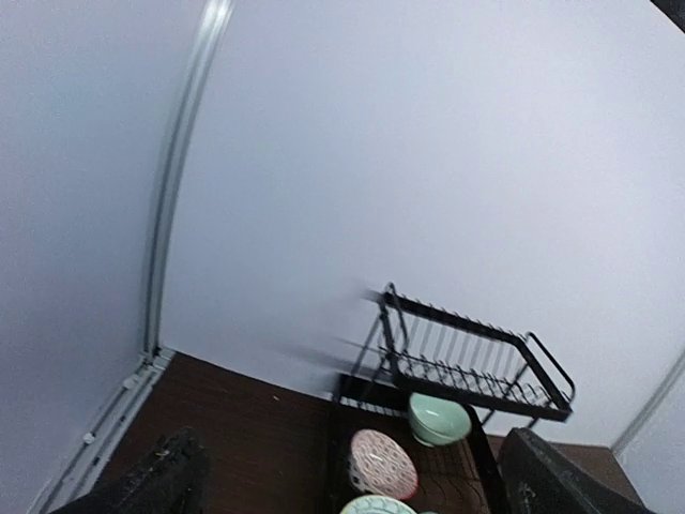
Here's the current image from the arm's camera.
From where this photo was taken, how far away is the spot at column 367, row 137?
49.3 centimetres.
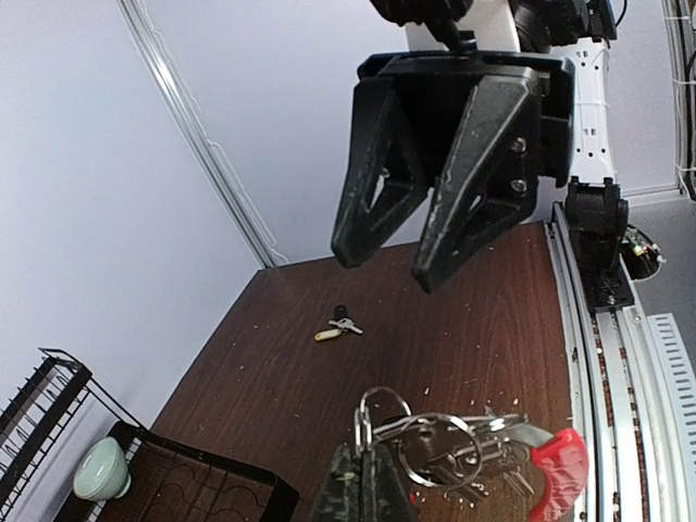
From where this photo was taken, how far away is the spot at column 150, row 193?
68.7 centimetres.
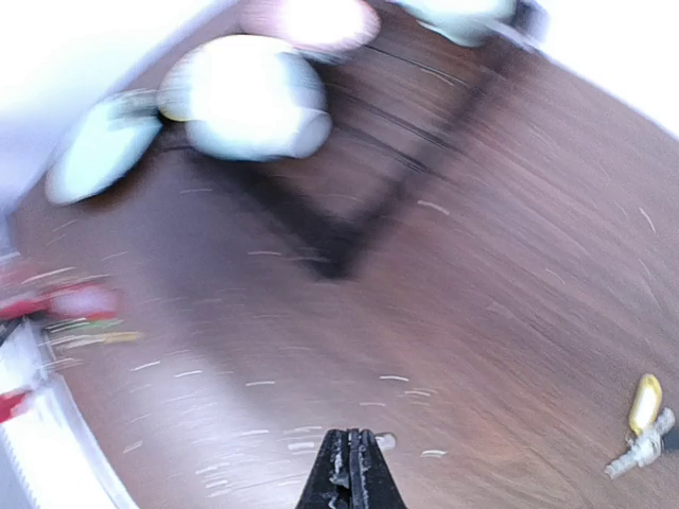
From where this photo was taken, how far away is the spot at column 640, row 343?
23.5 centimetres.
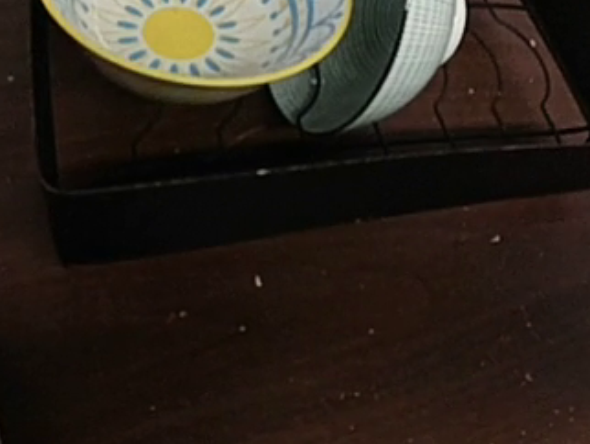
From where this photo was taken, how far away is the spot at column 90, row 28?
23.5 centimetres.
